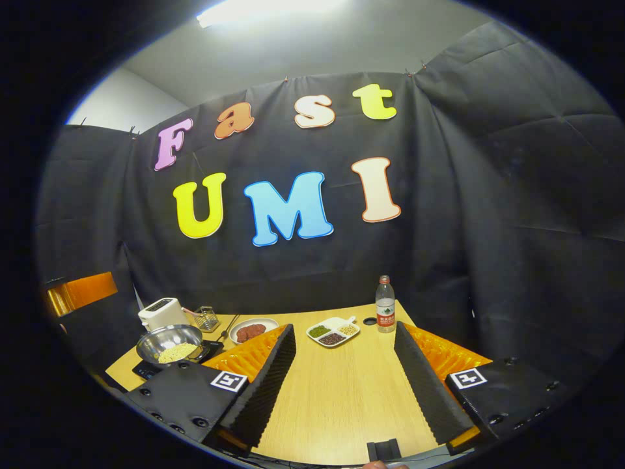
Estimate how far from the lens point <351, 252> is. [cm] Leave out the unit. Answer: 87.7
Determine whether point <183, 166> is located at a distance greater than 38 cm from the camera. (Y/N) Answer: Y.
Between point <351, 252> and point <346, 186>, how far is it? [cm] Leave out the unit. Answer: 32.3
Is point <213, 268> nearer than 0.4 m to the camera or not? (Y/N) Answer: N.
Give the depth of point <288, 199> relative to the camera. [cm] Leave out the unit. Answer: 89.1
